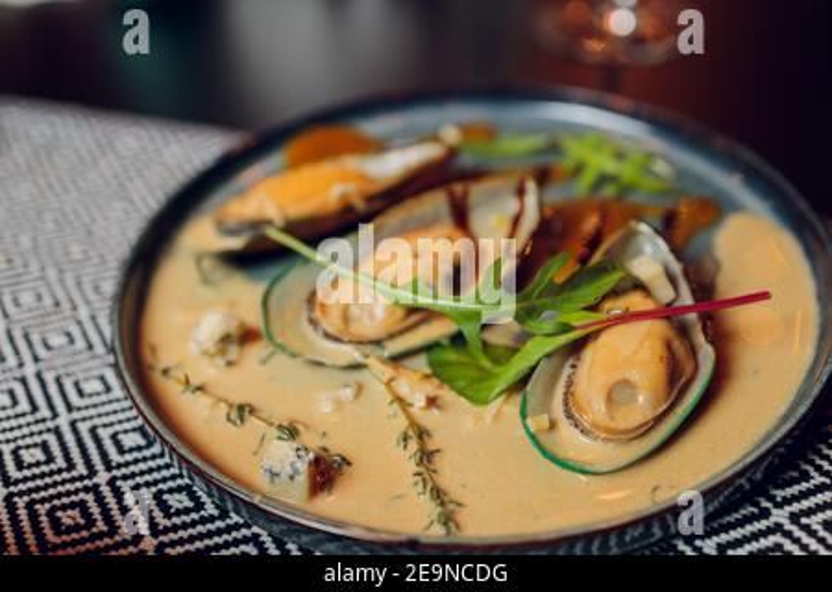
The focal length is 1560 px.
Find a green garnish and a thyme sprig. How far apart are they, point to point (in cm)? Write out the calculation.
Green garnish: at (474, 309), depth ≈ 48.2 cm
Thyme sprig: at (246, 413), depth ≈ 49.0 cm
Difference across the image ≈ 7.8 cm
Depth difference = 49.0 − 48.2 = 0.8 cm
Total distance = √(difference across the image² + depth difference²) = √(7.8² + 0.8²) = 7.8 cm
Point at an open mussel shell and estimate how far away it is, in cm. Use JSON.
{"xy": [398, 221], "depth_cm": 54.9}
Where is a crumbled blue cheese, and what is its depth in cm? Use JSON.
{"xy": [289, 470], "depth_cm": 45.7}
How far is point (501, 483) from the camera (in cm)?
45.9
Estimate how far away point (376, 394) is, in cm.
49.3
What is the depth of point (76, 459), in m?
0.497
